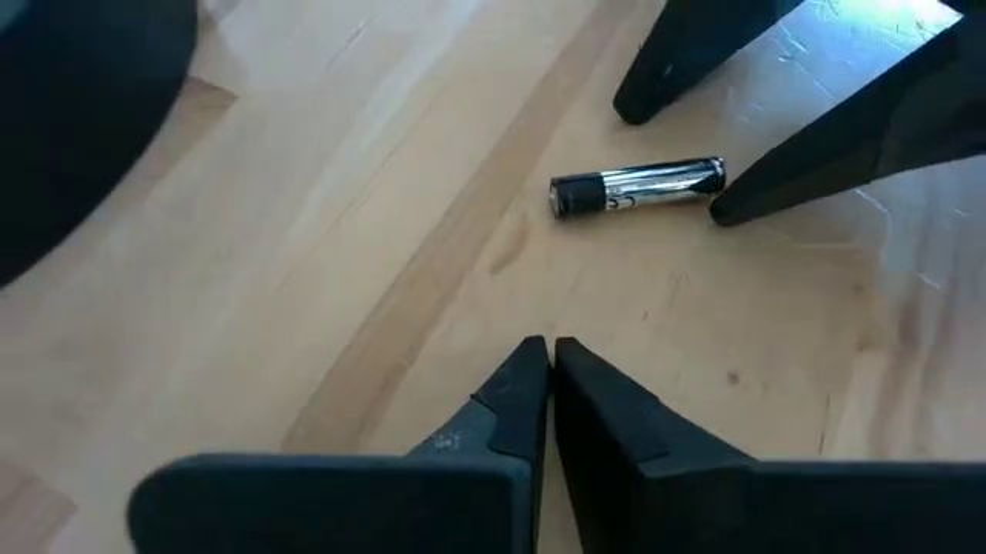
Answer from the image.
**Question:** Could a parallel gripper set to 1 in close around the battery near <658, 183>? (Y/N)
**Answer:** Y

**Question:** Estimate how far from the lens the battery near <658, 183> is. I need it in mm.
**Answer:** 121 mm

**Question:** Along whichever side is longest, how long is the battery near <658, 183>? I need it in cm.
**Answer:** 4.4 cm

